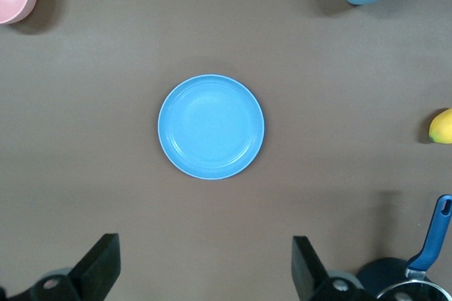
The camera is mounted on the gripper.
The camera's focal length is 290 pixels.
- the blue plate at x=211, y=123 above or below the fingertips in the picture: above
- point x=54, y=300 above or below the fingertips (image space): below
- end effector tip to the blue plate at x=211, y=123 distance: 0.412 m
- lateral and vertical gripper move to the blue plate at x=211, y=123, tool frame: left 0.016 m, up 0.038 m
